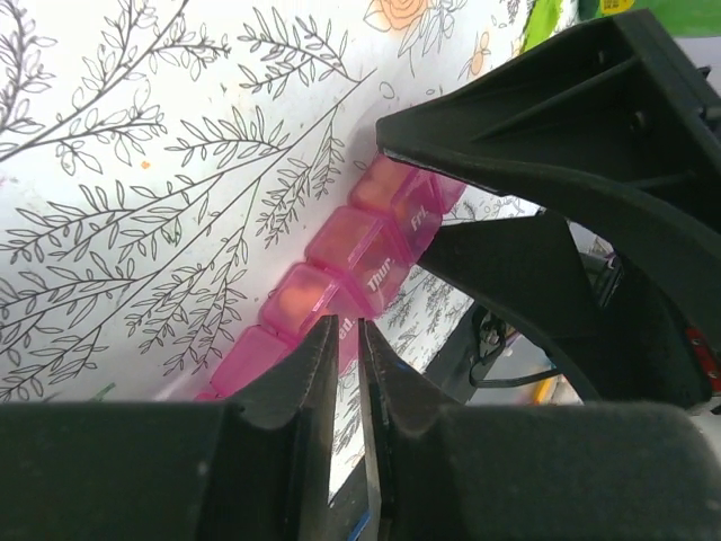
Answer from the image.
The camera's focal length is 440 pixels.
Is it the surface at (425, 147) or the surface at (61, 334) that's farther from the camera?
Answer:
The surface at (425, 147)
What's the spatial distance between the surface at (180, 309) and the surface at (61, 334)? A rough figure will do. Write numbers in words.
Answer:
Three centimetres
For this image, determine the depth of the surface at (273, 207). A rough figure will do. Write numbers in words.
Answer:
Fifteen centimetres
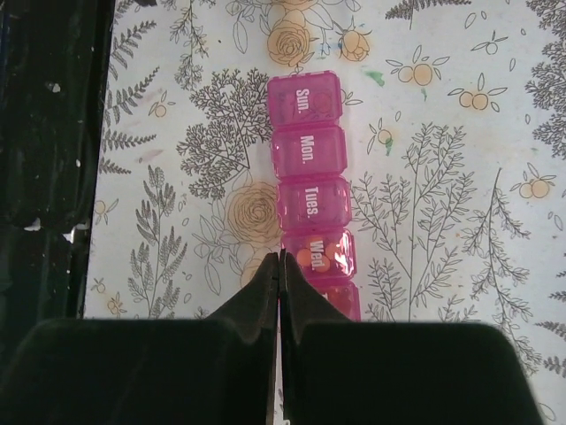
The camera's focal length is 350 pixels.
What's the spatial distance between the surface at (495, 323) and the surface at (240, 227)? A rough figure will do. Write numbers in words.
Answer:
Sixteen centimetres
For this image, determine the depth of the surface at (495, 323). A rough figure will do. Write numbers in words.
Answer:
Twenty centimetres
